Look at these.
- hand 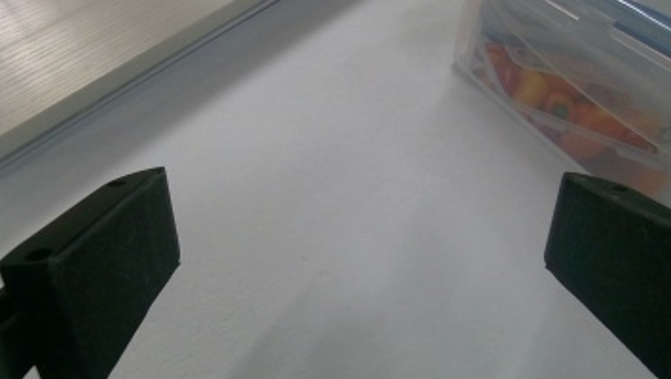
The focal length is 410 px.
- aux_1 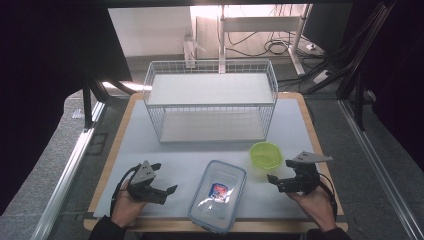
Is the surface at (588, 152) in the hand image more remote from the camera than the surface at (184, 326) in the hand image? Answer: Yes
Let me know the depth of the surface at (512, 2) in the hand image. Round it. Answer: 0.16 metres
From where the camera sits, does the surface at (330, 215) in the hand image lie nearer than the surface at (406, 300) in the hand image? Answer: No
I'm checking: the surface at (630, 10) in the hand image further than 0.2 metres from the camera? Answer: No
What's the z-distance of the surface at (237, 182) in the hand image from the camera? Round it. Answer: 0.17 metres
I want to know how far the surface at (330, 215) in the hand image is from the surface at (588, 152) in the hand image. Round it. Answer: 0.10 metres
